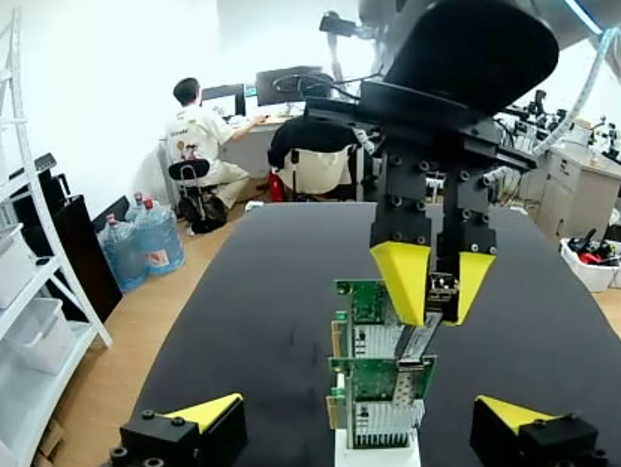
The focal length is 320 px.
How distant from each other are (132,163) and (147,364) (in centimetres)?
167.9

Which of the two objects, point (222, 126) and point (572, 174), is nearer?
point (572, 174)

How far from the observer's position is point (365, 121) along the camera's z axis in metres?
0.15

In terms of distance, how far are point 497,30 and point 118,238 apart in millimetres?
2028

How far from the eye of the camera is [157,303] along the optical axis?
1.67m

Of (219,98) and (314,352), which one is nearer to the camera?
(314,352)

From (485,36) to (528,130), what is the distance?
245.8 cm

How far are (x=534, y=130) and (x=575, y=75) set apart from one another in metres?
1.31

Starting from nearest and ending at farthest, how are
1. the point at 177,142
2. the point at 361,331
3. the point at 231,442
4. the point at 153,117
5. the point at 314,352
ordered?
the point at 231,442 < the point at 361,331 < the point at 314,352 < the point at 177,142 < the point at 153,117

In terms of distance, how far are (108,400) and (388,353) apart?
1.45m

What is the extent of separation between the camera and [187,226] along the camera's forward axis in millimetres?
2537

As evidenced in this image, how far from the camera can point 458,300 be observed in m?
0.14

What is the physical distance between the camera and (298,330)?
39.7 centimetres

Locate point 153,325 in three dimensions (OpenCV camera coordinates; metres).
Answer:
(-0.867, 0.455, 1.504)

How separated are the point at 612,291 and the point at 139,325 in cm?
290.5

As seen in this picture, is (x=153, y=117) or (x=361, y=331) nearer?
(x=361, y=331)

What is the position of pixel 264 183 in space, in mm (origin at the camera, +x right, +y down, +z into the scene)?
(-449, -486, 2987)

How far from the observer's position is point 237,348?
0.38m

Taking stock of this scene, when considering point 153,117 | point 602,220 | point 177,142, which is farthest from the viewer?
point 153,117

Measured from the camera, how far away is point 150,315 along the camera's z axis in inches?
62.19

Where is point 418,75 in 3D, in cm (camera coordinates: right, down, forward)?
(5.0, -8.2, 13.9)

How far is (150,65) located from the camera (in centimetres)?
223.0

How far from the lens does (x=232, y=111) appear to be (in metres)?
2.84
